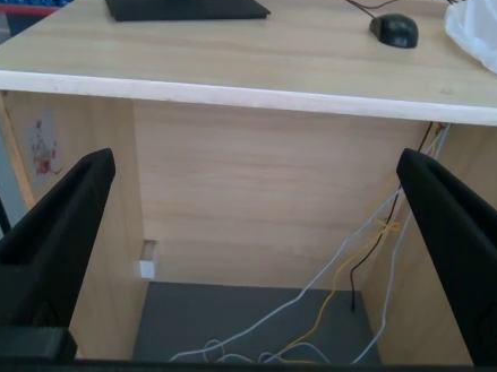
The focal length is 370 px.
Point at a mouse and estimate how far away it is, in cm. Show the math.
Location: (394, 27)
Opposite edges: (370, 31), (417, 31)
Size in pixels = 417 - 370 = 47 px
Physical size: about 6.2 cm
Distance = focal length * physical size / size in pixels = 370 * 6.2 / 47 = 48.8 cm
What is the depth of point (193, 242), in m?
1.15
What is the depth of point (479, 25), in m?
0.46
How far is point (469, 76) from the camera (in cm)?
42.1
